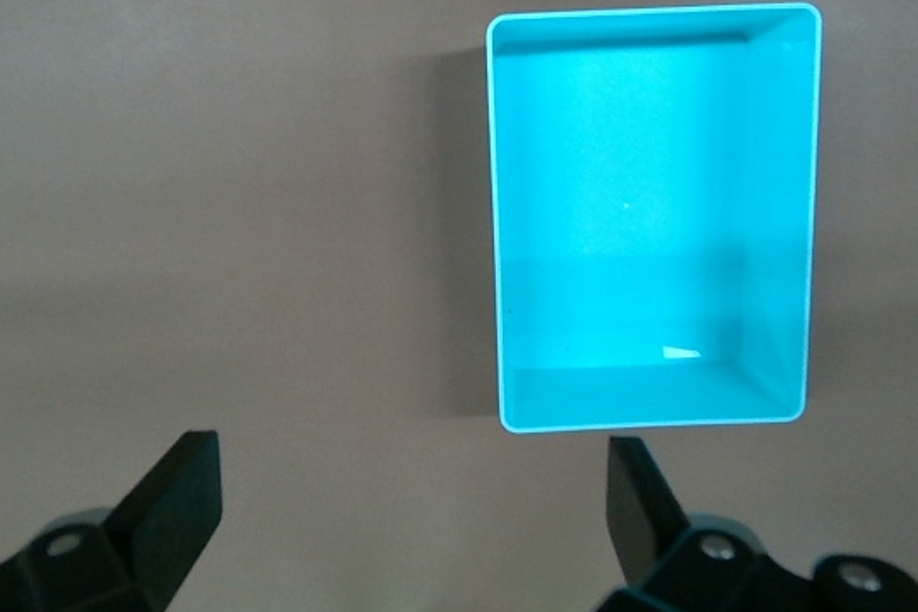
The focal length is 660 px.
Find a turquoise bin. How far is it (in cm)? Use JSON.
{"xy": [655, 130], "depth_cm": 57.4}
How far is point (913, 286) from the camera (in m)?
0.590
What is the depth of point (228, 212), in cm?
59.0
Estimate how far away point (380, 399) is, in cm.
61.2
